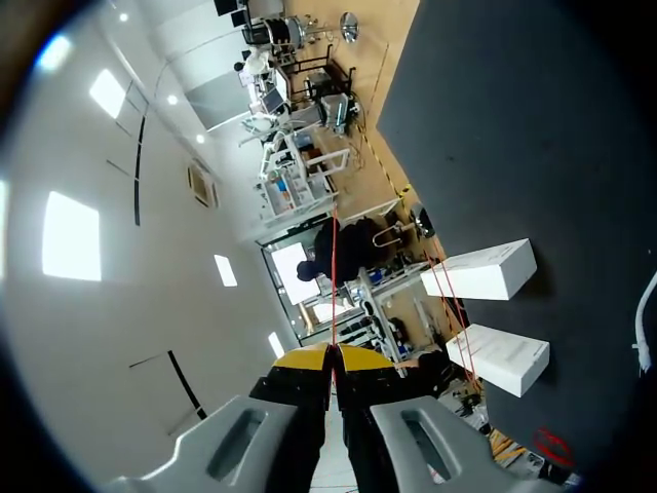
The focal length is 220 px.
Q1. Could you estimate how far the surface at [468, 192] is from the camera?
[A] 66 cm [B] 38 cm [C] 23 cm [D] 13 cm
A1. [B] 38 cm

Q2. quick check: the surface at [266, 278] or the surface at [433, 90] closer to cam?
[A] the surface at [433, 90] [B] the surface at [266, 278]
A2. [A] the surface at [433, 90]

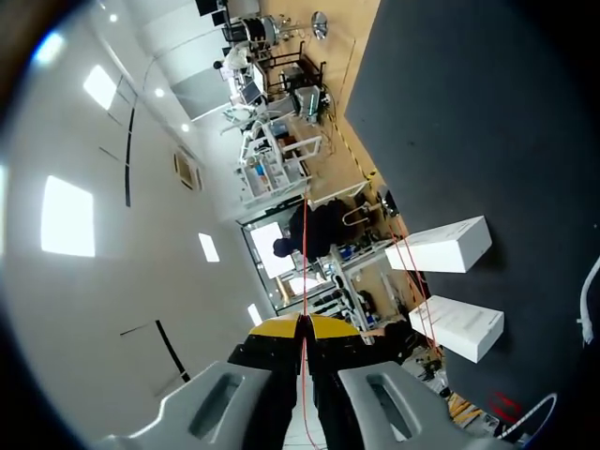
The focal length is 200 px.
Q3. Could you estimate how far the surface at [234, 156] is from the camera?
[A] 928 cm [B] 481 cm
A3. [B] 481 cm

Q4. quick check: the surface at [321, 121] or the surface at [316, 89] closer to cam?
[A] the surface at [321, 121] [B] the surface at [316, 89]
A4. [B] the surface at [316, 89]

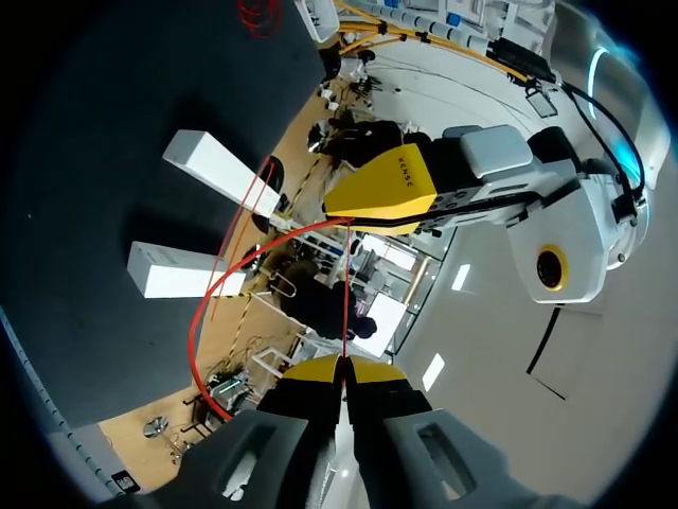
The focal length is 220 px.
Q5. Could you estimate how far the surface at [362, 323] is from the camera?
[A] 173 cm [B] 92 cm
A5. [A] 173 cm

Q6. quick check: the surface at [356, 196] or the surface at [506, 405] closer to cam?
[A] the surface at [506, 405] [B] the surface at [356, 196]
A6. [B] the surface at [356, 196]

